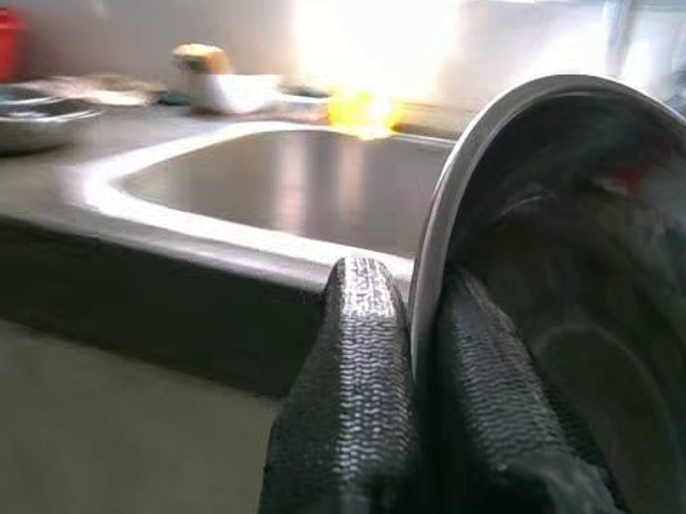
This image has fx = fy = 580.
Check which of point column 666, row 268 and point column 406, row 153 is farther from the camera.
point column 406, row 153

How far from the camera would you say point column 639, row 507 is? A rough figure will do.
~16 cm

What's the straight distance from point column 632, row 461 over to point column 184, row 108? A rough figure will do.
~76 cm

